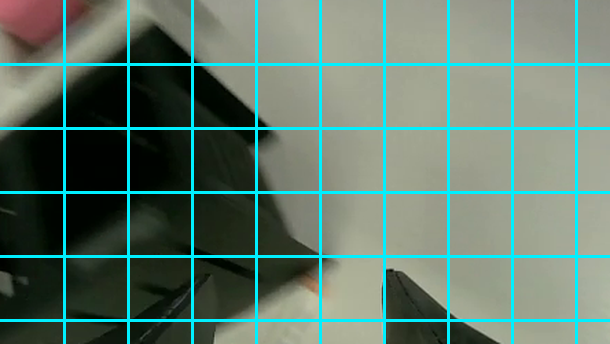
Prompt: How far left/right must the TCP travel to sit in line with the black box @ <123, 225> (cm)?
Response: 7.2cm left

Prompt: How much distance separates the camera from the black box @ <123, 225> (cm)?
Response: 21.6cm

